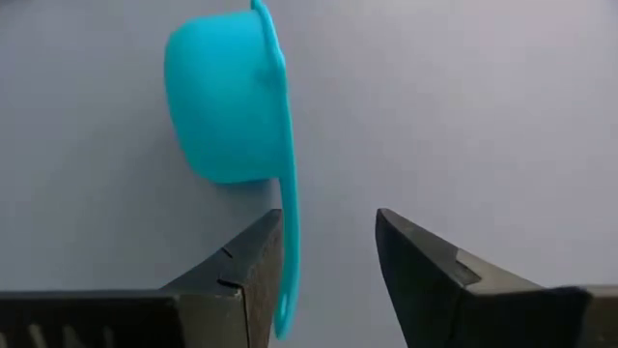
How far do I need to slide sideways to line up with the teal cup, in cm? About 3.7 centimeters left, I think.
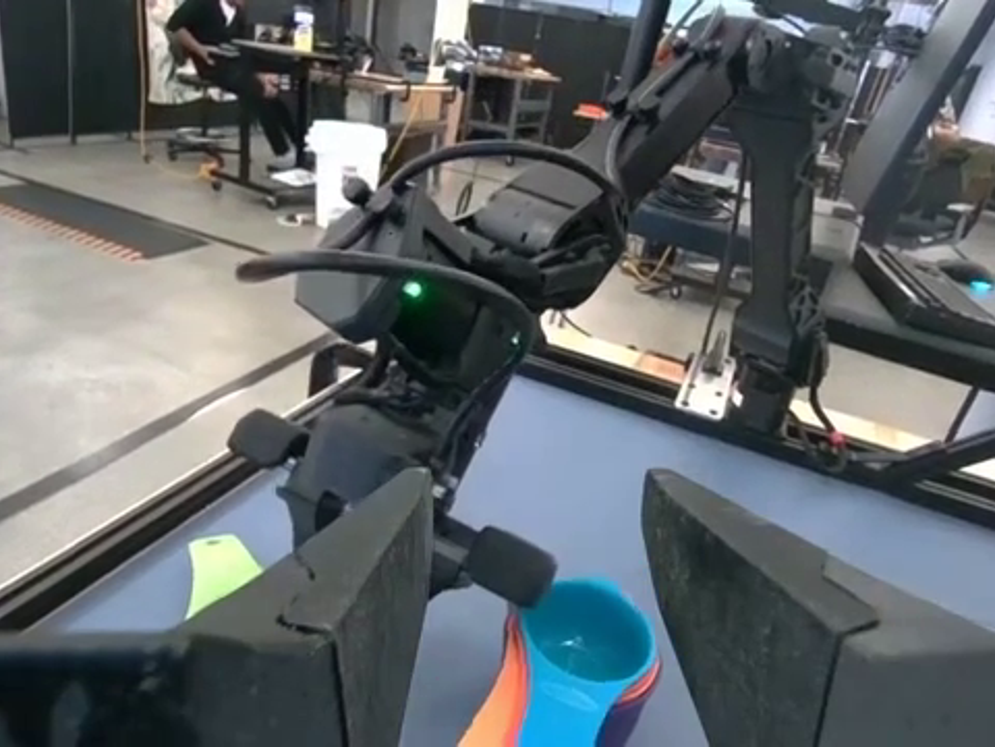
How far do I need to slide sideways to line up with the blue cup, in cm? About 5.4 centimeters right, I think.
